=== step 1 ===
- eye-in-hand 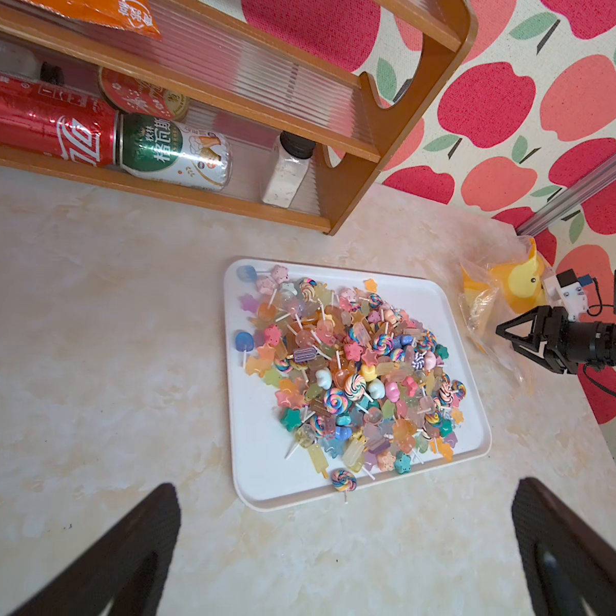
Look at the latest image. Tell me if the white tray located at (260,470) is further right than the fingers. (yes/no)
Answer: No
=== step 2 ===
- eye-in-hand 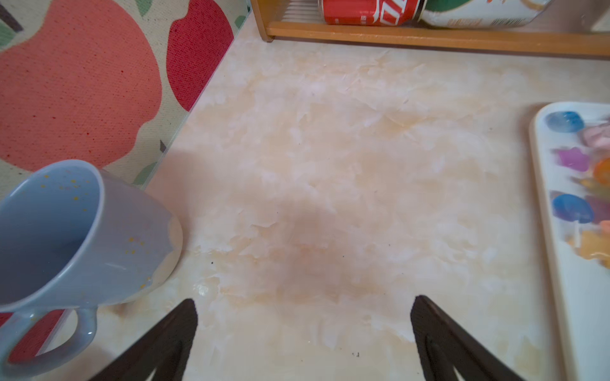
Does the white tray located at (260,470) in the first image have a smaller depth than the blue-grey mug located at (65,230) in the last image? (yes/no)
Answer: No
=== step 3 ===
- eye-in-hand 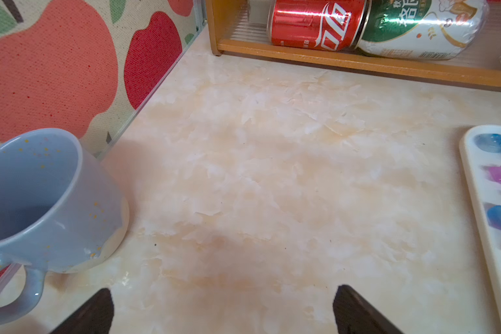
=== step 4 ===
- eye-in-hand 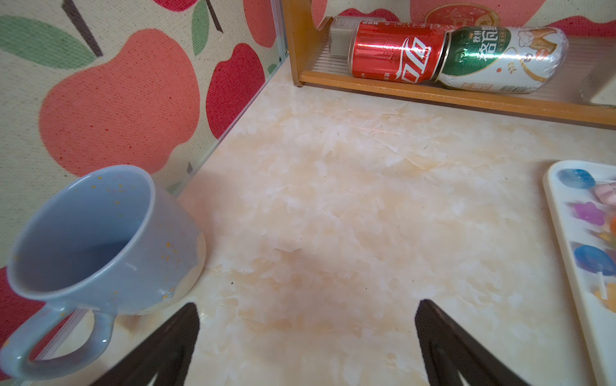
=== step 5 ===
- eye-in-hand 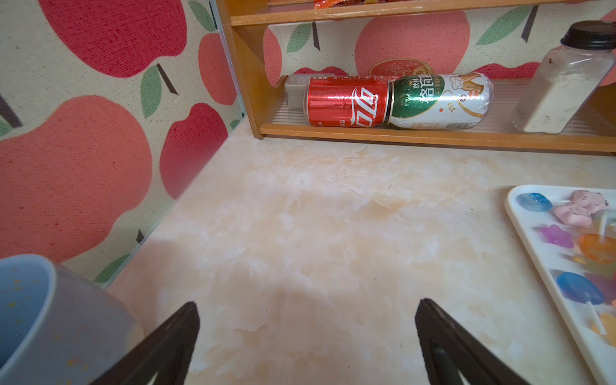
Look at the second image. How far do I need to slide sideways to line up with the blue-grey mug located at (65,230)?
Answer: Left 196 mm
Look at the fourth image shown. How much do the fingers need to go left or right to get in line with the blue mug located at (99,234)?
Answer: Left 175 mm
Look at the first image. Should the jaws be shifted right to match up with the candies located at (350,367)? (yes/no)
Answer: Yes
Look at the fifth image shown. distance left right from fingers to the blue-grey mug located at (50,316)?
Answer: Left 126 mm
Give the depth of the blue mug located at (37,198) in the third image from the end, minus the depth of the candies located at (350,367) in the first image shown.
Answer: -204 mm
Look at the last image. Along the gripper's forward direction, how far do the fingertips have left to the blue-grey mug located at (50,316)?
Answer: 6 mm
